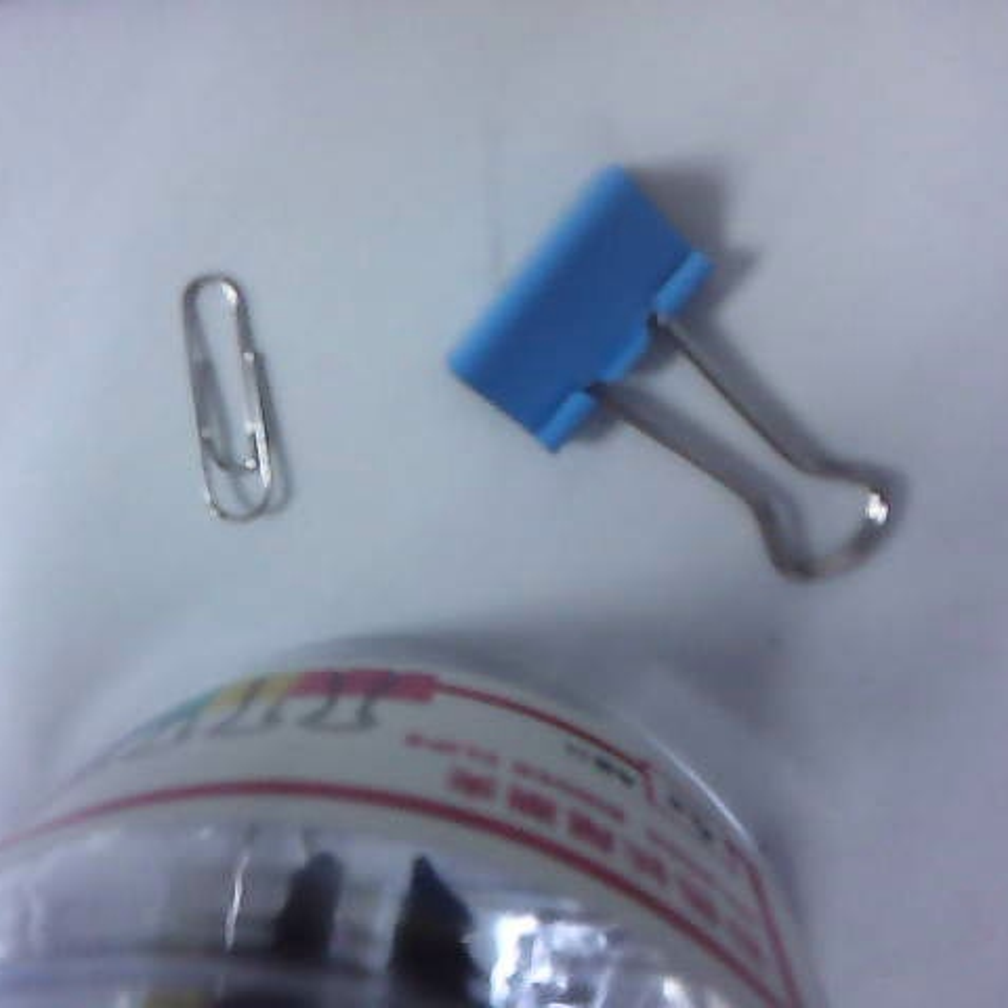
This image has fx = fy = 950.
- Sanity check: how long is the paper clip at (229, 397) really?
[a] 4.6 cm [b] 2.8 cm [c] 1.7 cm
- [b] 2.8 cm
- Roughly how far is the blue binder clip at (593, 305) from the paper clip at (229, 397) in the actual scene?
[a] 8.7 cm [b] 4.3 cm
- [b] 4.3 cm
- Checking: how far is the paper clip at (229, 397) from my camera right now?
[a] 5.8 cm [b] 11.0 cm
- [b] 11.0 cm
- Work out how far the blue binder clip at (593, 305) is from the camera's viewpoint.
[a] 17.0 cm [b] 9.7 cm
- [b] 9.7 cm
